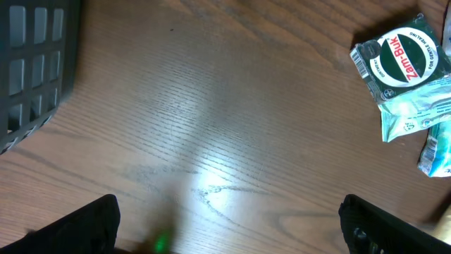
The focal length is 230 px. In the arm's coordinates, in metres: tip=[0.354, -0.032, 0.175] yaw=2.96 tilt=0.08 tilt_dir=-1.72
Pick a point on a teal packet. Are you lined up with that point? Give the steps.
Teal packet: at (434, 164)
Going straight down, the gripper lands at: (226, 99)
Gap right in the picture ~ 0.243 m
Gap up in the picture ~ -0.067 m
Picture right, in the arm's axes = (cos(yaw), sin(yaw)) = (cos(2.96), sin(2.96)) = (-0.984, 0.181)
Picture up, in the arm's axes = (-sin(yaw), cos(yaw)) = (-0.181, -0.984)
Move = gap right * picture right + gap up * picture up = 0.243 * (-0.984, 0.181) + (-0.067) * (-0.181, -0.984) = (-0.227, 0.110) m
Target = tip + move = (0.354, -0.032) + (-0.227, 0.110) = (0.127, 0.078) m
Distance to move = sqrt((-0.227)**2 + 0.110**2) = 0.252 m
Lined up (within 0.02 m)? 0.252 >= 0.02, so no
